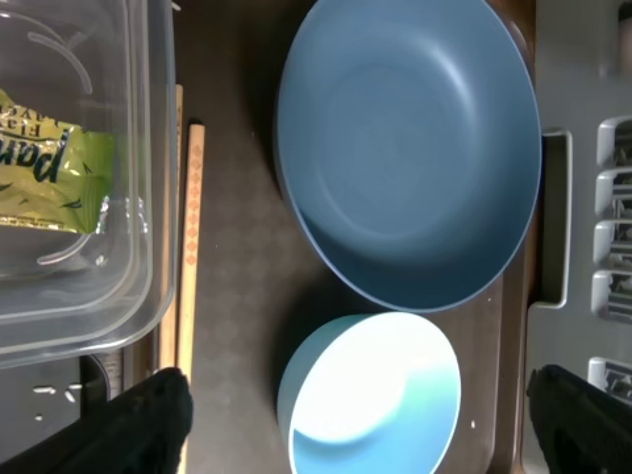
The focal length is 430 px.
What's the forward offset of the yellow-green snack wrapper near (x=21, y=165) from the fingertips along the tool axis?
Approximately 87 mm.
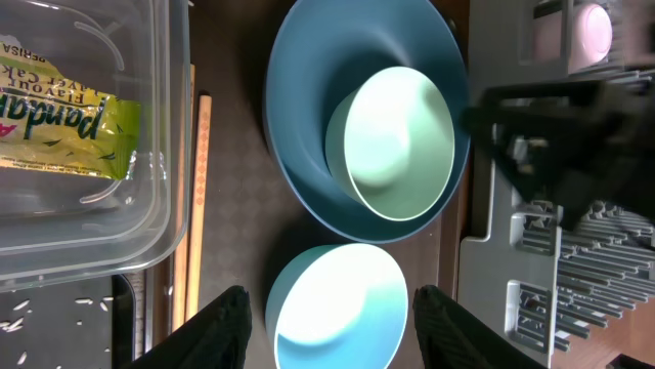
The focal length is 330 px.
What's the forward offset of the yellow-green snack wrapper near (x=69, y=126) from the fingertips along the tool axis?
Approximately 88 mm.
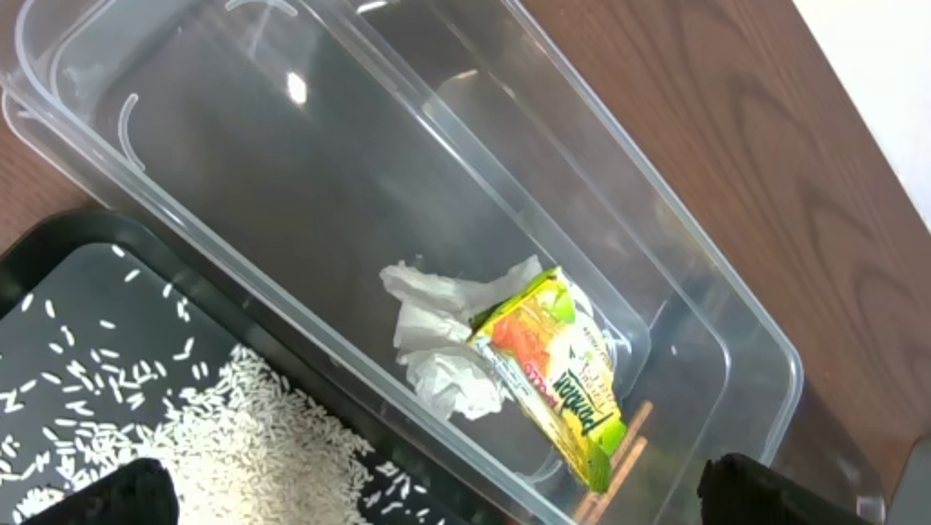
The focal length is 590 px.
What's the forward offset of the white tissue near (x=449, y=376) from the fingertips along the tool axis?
Approximately 146 mm.
